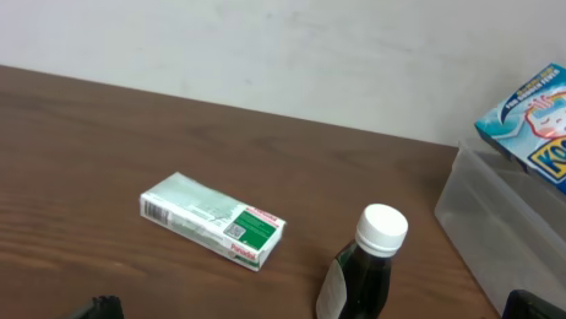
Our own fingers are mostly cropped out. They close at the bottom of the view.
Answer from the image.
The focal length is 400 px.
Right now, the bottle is 6.9 inches from the gripper tips.
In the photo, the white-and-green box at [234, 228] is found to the left of the gripper.
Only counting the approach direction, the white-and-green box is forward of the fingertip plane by 8.2 inches.
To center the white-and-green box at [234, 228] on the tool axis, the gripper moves 2.3 inches left and 4.6 inches down.
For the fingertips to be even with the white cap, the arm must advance 5.2 inches.
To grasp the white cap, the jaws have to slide right.
